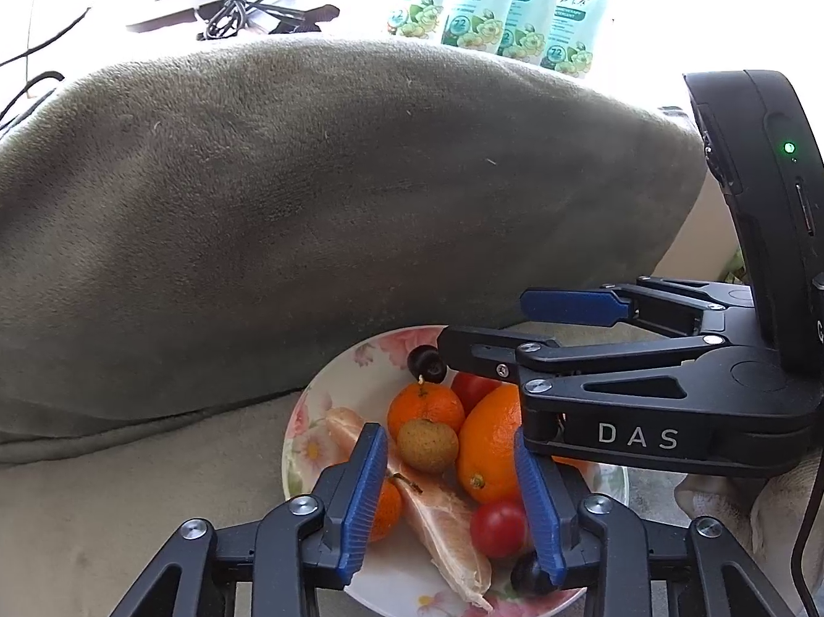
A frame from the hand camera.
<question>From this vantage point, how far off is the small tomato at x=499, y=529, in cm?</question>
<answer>Around 13.6 centimeters</answer>
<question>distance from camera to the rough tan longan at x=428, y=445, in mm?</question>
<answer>Around 161 millimeters</answer>
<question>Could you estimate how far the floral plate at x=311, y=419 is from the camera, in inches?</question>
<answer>Around 7.1 inches</answer>
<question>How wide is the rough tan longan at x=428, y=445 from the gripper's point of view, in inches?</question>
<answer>Around 1.1 inches</answer>
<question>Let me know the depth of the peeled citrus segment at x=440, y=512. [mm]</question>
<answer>Around 148 millimeters</answer>
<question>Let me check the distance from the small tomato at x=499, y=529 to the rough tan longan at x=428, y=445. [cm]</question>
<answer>Around 4.8 centimeters</answer>
